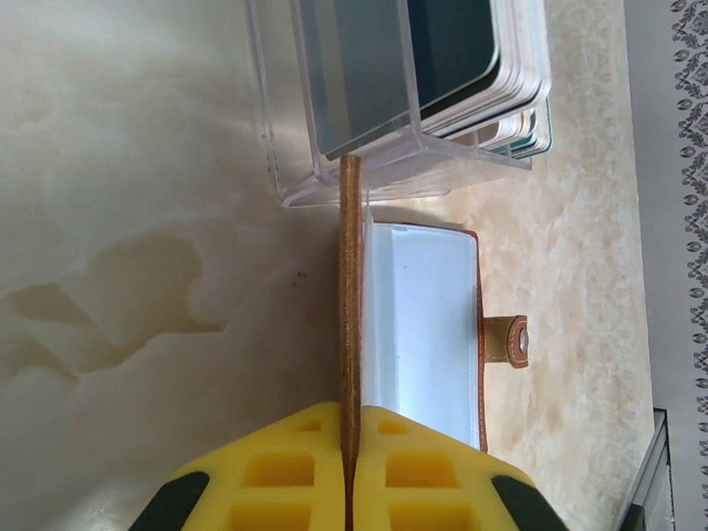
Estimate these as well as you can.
Operator: From this vantage point, how far off is the wallet seen at column 420, row 321, in cm? A rough figure will do.
Robot: approx. 16 centimetres
Operator: Pixel column 579, row 126: how much farther than pixel column 237, row 19, in cm? A rough figure will do.
Robot: approx. 23 centimetres
Operator: Does pixel column 241, row 466 appear closer to the camera than pixel column 174, row 51 in this picture?
Robot: yes
Operator: How far off is pixel column 30, row 437 from whoever took this picture, in cm? A rough figure will do.
Robot: approx. 8 centimetres
Operator: How far is pixel column 347, row 303 from me, looking through this camera, in cm? A rough figure will do.
Robot: approx. 8 centimetres
